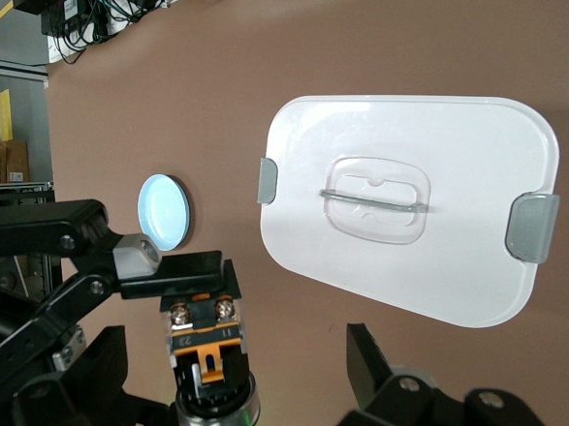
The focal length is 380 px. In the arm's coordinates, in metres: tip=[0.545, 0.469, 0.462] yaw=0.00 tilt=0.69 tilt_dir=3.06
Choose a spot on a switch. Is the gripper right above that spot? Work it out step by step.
Switch: pixel (205, 333)
Where the gripper would land: (427, 234)
Gap right in the picture ≈ 0.017 m (as if seen from straight overhead; perspective puts the point's pixel left of the landing spot)
Gap up in the picture ≈ 0.016 m (as if seen from straight overhead; perspective puts the point's pixel below the landing spot)
Picture right, in the arm's axes = (cos(yaw), sin(yaw)) = (cos(0.00), sin(0.00)) = (1.000, 0.000)
Picture up, in the arm's axes = (-sin(yaw), cos(yaw)) = (0.000, 1.000)
Move = gap right × picture right + gap up × picture up = 0.017 × (1.000, 0.000) + 0.016 × (0.000, 1.000) = (0.017, 0.016) m
New position = tip + move = (0.545, 0.469) + (0.017, 0.016) = (0.562, 0.485) m
Distance to move = √(0.017² + 0.016²) = 0.023 m
Lined up (within 0.02 m)? 0.023 ≥ 0.02, so no
